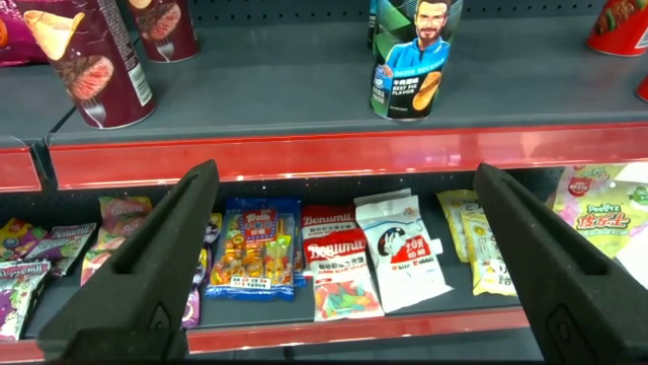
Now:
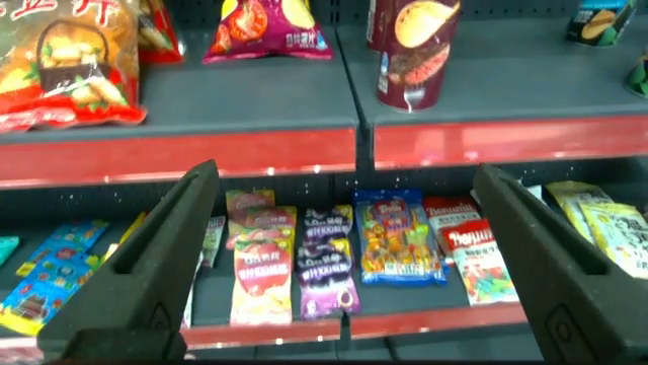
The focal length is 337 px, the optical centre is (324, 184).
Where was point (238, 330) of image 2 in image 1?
hidden
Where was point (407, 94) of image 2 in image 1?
[88, 111]
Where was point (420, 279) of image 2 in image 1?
[266, 293]
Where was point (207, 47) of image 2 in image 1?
out of view
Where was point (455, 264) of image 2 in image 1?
[311, 277]
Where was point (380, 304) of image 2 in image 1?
[220, 318]
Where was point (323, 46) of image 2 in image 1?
hidden
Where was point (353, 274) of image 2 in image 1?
[202, 286]
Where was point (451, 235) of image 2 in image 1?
[309, 247]
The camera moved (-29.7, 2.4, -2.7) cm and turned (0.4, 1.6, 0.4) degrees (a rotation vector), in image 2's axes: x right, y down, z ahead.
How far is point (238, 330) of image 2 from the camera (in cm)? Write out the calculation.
Same point in image 1: hidden, so can't triangulate
Depth by eye ~ 60.5 cm
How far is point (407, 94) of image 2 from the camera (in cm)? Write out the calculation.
Same point in image 1: (88, 111)
Lens distortion: small
With the camera's turn undone = (88, 111) rotated by (-0.4, -1.6, -0.4) degrees = (74, 114)
Disparity in x = 74 - 407 = -333 px
Pixels from centre = 74 - 324 = -250 px
Depth = (focal length * move right - pixels from centre * move ahead) / disparity = (337 * (-29.7) - (-250) * (-2.7)) / (-333) = (-10008.9 - 675) / (-333) = -10683.9 / (-333) = 32.1 cm
